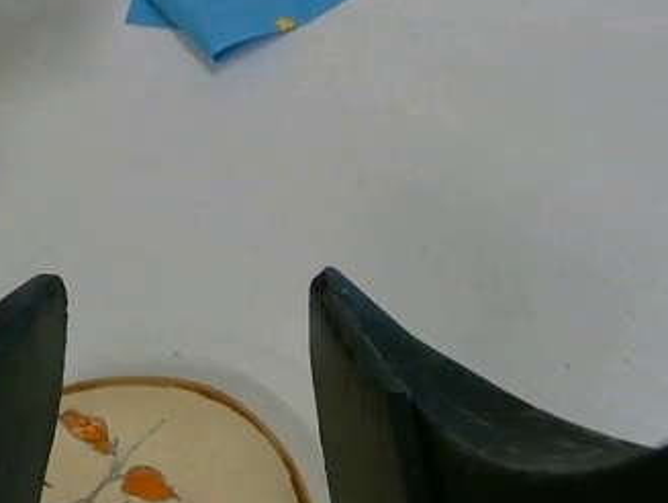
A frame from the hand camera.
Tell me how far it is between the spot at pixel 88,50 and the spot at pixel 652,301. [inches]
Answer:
roughly 13.8 inches
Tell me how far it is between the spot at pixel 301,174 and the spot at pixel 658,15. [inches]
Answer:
roughly 7.1 inches
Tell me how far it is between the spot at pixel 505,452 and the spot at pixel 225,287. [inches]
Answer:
roughly 12.9 inches
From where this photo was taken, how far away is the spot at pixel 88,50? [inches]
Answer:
I'd estimate 19.3 inches.
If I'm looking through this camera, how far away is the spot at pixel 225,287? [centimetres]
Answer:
Maybe 39.3 centimetres.
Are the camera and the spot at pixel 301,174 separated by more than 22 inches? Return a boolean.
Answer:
False
